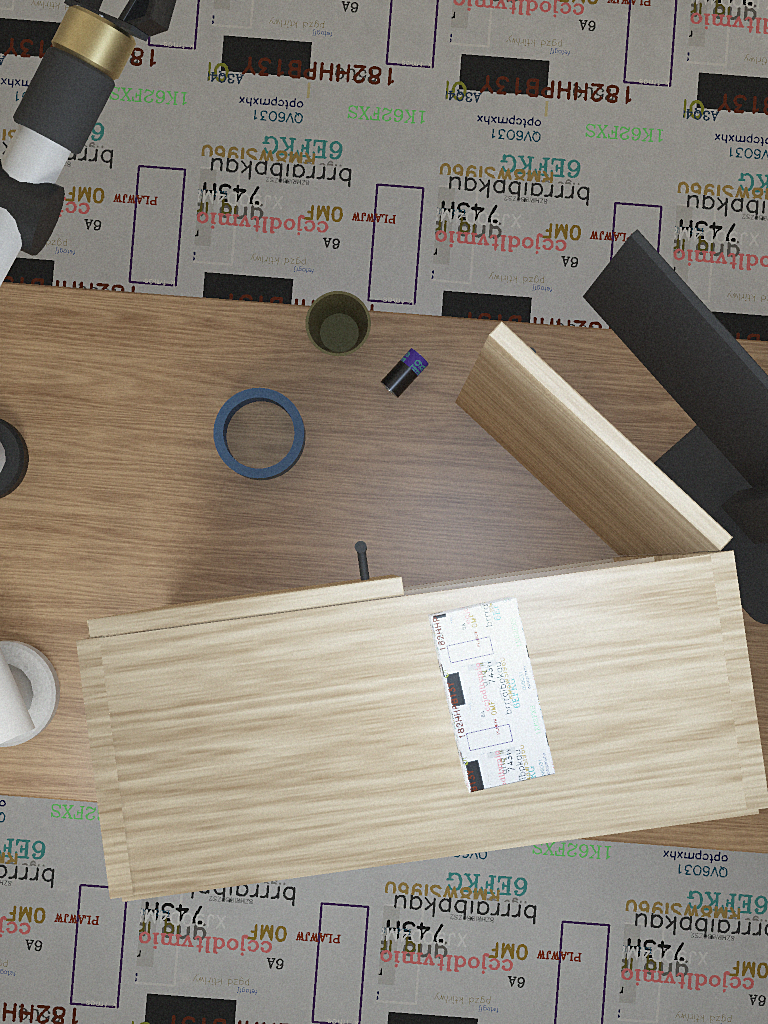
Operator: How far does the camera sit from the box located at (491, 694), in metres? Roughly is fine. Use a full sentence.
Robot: The estimated depth of the box located at (491, 694) from the camera is 1.4 metres.
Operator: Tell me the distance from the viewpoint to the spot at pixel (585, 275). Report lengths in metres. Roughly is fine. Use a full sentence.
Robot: From the viewpoint of this photo, the spot at pixel (585, 275) is 2.9 metres away.
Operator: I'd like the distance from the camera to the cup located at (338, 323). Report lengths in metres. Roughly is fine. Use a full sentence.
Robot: The camera is separated from the cup located at (338, 323) by 2.0 metres.
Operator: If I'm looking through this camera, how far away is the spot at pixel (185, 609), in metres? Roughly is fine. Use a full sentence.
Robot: The spot at pixel (185, 609) lies at roughly 1.4 metres from the camera.
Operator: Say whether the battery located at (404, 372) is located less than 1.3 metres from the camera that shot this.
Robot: No.
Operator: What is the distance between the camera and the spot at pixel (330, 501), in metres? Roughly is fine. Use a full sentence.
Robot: The spot at pixel (330, 501) is at a depth of 2.0 metres.
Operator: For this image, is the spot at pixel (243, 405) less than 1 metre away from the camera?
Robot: No.
